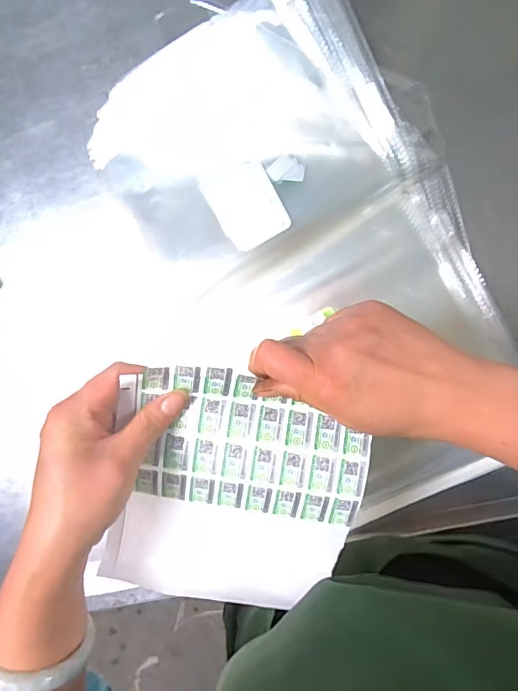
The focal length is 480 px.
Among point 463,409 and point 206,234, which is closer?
point 463,409

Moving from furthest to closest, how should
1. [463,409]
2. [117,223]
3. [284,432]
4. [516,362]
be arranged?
[117,223] > [516,362] > [284,432] > [463,409]

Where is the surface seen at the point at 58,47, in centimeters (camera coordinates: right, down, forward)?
(-22.3, -33.0, 52.7)

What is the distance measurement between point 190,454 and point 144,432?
40mm

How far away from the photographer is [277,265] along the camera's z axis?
48.6cm

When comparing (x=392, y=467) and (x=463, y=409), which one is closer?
(x=463, y=409)

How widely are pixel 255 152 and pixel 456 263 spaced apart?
0.227 meters

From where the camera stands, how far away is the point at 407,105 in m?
0.470

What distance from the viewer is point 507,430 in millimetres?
264

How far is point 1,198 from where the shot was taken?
0.549m

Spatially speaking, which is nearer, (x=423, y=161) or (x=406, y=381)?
(x=406, y=381)

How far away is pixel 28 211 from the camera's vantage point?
0.547m

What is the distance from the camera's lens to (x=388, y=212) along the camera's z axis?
469 mm

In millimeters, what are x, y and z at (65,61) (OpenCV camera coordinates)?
(-215, -315, 528)

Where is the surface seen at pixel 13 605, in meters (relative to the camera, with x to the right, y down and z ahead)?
(-0.145, 0.153, 0.281)

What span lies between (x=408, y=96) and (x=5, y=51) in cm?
44.4

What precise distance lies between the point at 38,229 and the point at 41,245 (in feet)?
0.065

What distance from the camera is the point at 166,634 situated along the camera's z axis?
4.573 ft

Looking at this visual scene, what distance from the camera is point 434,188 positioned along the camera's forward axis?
0.474 meters

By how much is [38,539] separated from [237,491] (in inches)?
5.01

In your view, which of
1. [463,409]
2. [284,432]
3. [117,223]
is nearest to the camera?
[463,409]

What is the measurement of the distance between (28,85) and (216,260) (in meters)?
0.301

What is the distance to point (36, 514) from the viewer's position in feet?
0.927
